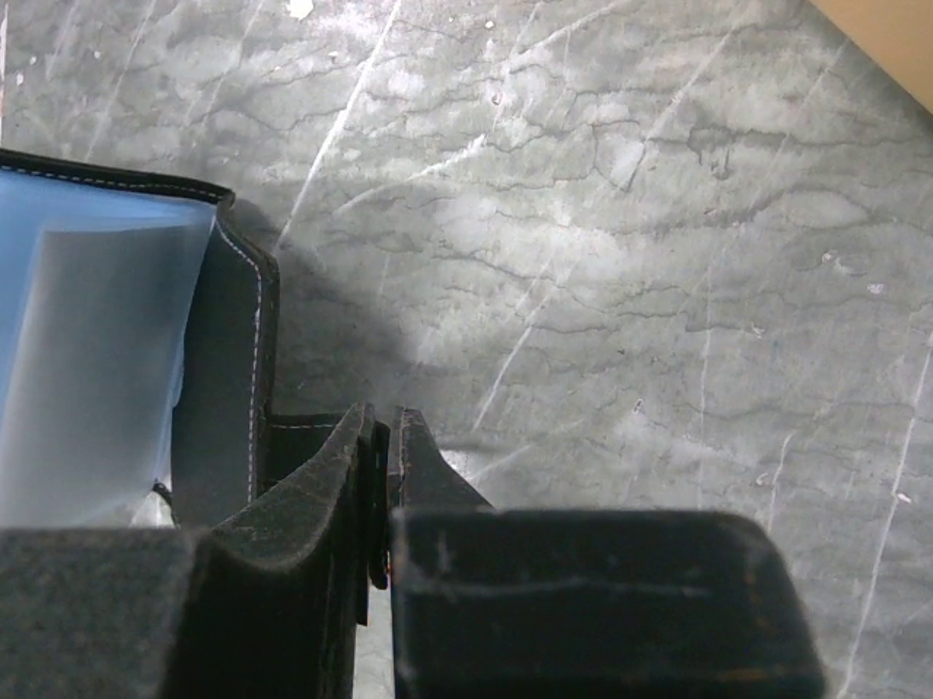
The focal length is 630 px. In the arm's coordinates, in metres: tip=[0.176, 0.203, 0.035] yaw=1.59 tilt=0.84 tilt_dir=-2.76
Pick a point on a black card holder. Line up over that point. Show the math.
Black card holder: at (219, 440)
Where the gripper would land: (431, 405)
Gap right in the image ~ -0.043 m
Gap up in the image ~ -0.006 m
Image right, in the arm's axes = (cos(yaw), sin(yaw)) = (cos(1.59), sin(1.59)) = (-0.019, 1.000)
Image up, in the arm's axes = (-sin(yaw), cos(yaw)) = (-1.000, -0.019)
Move = gap right * image right + gap up * image up = -0.043 * (-0.019, 1.000) + (-0.006) * (-1.000, -0.019) = (0.007, -0.043) m
Goal = tip + move = (0.176, 0.203) + (0.007, -0.043) = (0.183, 0.160) m
Distance to move = sqrt(0.007**2 + (-0.043)**2) = 0.044 m
Lined up before moving (within 0.02 m)? 0.044 >= 0.02, so no
